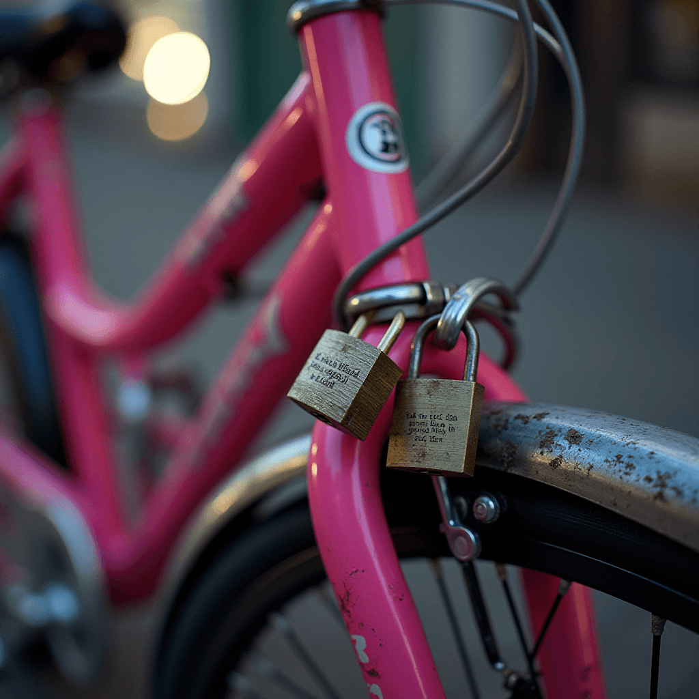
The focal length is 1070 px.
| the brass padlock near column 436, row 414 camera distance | 44.7 centimeters |
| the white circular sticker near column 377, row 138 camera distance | 52.6 centimeters |
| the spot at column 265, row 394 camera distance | 65.2 centimeters |
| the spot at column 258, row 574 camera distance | 55.8 centimeters |
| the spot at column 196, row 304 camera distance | 73.9 centimeters |
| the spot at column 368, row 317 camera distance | 48.9 centimeters |
